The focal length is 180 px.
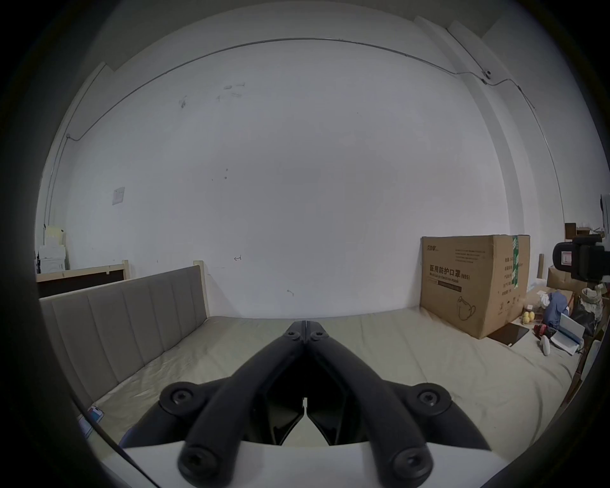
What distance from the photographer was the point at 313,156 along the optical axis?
3.557ft

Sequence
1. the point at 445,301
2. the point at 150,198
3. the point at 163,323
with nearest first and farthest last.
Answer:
the point at 163,323, the point at 445,301, the point at 150,198

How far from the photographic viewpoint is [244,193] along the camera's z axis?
3.553ft

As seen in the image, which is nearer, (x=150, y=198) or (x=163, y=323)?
(x=163, y=323)

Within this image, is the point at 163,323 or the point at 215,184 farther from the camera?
the point at 215,184

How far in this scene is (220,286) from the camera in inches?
42.81

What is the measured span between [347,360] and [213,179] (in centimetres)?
130.2

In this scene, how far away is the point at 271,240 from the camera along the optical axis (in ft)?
3.570

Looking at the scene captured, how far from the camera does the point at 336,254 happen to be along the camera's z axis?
109.3 centimetres

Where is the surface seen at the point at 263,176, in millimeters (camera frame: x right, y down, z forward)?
(-268, -434, 1082)

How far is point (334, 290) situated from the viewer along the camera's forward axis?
1.095 m

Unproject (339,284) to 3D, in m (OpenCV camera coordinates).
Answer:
(0.213, 0.250, 1.095)

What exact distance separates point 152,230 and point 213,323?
87.0 centimetres

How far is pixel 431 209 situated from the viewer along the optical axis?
109.2 centimetres

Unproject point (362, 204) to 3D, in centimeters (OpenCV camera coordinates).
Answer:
(35.9, -25.5, 109.0)

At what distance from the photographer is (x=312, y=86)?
3.532ft

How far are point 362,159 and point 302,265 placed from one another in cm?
80.9

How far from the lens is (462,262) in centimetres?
70.2

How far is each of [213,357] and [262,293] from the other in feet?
1.743

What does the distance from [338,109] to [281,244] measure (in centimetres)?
108.3

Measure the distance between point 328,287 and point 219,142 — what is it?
1268 mm

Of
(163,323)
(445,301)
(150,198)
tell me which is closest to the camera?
(163,323)

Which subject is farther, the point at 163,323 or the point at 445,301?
the point at 445,301
